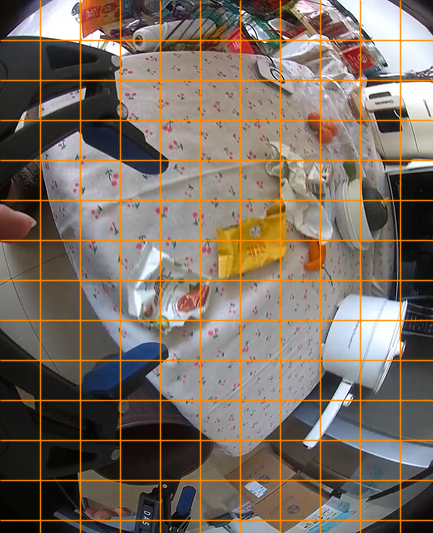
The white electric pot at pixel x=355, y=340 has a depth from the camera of 33.5 centimetres.
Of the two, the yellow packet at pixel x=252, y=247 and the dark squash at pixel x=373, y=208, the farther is the dark squash.
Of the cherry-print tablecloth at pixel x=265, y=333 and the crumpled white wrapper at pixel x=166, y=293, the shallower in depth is the crumpled white wrapper.
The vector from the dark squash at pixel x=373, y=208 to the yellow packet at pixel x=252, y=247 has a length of 30.0 centimetres.
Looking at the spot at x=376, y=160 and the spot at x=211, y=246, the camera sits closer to the spot at x=211, y=246.
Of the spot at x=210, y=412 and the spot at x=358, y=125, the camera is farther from the spot at x=358, y=125.
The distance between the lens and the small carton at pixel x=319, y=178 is 25.6 centimetres.
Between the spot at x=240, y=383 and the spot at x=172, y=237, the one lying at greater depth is the spot at x=240, y=383.
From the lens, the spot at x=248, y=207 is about 26.5 centimetres away.
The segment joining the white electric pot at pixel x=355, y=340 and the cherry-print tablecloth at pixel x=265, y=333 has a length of 22.7 centimetres.
